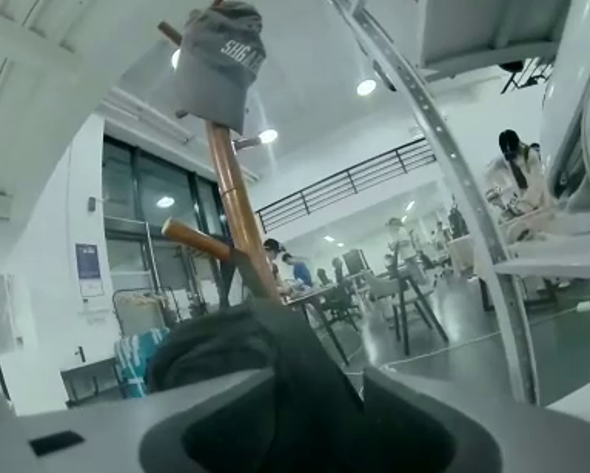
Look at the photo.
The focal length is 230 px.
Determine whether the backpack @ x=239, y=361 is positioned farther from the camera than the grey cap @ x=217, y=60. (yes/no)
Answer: no
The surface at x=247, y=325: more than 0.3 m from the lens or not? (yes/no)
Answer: no
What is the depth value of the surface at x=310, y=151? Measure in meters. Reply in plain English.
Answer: The distance from the camera to the surface at x=310, y=151 is 6.103 m.
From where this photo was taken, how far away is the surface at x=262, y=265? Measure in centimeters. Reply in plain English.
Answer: The surface at x=262, y=265 lies at roughly 25.8 cm from the camera.
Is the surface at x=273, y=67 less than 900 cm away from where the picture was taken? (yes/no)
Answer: yes
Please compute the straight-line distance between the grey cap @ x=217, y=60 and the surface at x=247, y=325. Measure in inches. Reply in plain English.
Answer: Between the grey cap @ x=217, y=60 and the surface at x=247, y=325, the distance is 13.5 in.
